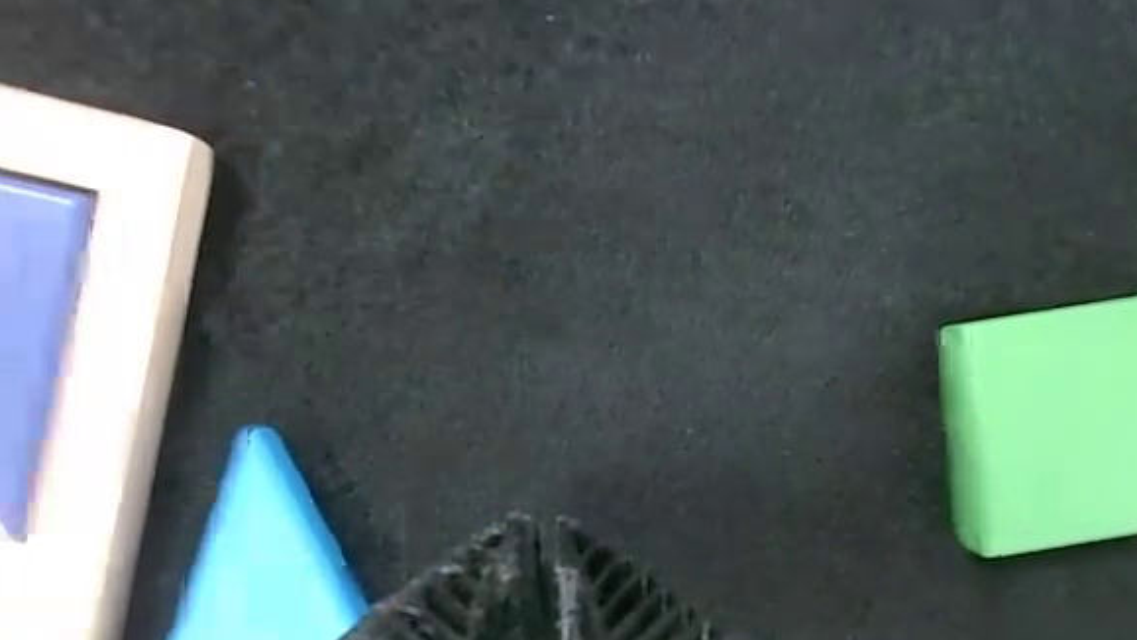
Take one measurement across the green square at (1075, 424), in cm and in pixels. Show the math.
Physical span ~ 3.5 cm
Opposite edges: (1058, 308), (1093, 543)
Apparent span = sqrt((1093 - 1058)**2 + (543 - 308)**2) = 238 px
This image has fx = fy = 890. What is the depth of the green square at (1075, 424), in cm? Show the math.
Depth = focal length * physical span / apparent span = 890 * 3.5 / 238 = 13.1 cm
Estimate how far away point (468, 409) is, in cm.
13.3
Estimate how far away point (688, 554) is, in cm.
13.7
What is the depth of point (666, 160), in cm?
13.3
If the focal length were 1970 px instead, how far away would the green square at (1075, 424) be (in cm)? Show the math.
Depth = focal length * physical span / apparent span = 1970 * 3.5 / 238 = 29.0 cm
